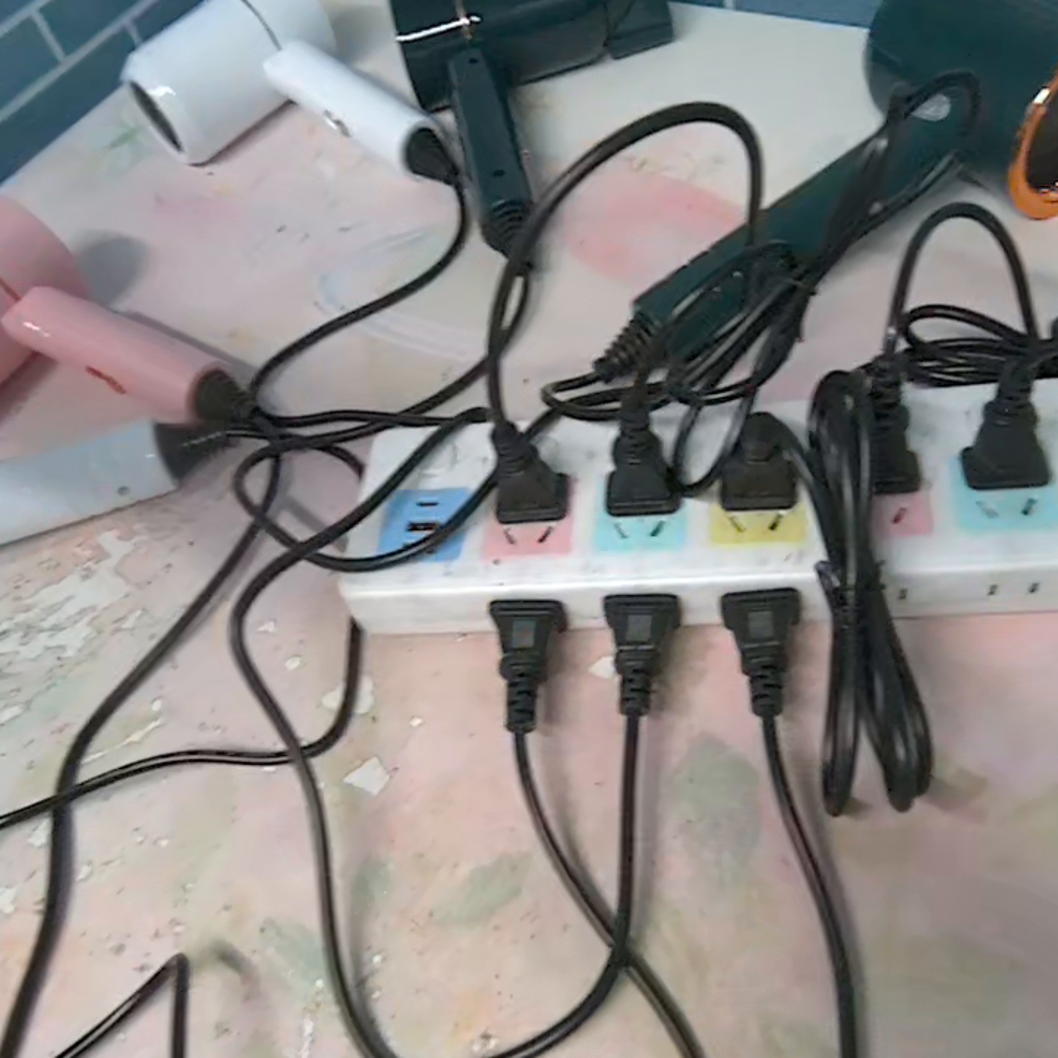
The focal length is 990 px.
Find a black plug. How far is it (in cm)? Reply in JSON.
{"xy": [641, 613], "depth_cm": 33.9}
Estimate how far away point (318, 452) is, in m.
0.457
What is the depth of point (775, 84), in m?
0.545
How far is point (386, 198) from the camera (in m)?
0.561
